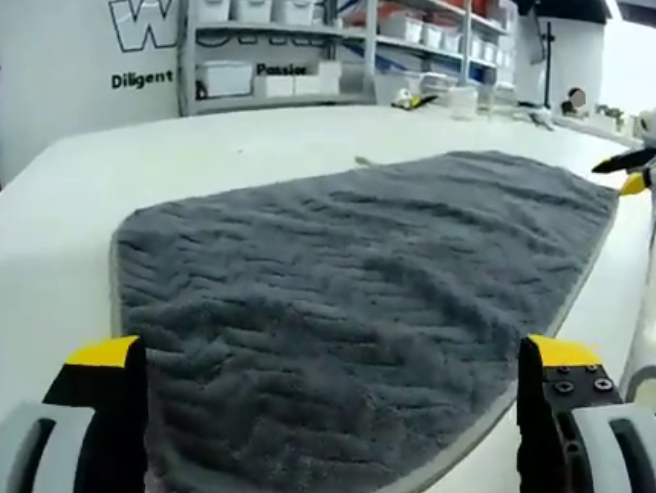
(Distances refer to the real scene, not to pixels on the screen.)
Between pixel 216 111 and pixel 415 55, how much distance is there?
8.490 feet

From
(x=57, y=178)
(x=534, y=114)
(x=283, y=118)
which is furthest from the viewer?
(x=534, y=114)

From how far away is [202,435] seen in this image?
12.1cm

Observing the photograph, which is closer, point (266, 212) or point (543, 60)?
point (266, 212)

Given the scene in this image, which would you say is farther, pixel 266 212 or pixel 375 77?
pixel 375 77

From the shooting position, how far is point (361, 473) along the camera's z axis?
0.112 meters

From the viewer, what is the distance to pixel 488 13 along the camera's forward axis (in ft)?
11.855

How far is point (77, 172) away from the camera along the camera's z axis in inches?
17.28

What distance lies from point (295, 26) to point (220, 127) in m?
1.765

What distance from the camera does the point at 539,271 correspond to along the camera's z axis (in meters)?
0.231

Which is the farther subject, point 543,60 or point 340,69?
point 340,69

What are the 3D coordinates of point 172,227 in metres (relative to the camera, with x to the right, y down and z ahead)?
(-0.141, -0.014, 0.270)

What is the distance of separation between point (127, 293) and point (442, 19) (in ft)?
15.065

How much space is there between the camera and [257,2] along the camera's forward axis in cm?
181.7

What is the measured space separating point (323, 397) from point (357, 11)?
139.11 inches

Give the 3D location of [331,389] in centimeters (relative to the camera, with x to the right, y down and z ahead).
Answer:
(0.1, 7.1, 14.9)

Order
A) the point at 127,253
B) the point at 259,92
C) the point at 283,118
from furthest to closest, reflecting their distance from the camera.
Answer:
the point at 259,92 → the point at 283,118 → the point at 127,253

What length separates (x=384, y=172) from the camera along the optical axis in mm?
438

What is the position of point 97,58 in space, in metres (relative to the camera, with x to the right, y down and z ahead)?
(-1.781, -1.338, 1.684)

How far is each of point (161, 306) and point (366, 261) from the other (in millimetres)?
150

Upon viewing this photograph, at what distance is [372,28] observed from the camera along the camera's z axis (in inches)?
88.02

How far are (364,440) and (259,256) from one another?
15.9 cm

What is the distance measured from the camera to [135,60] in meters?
1.891
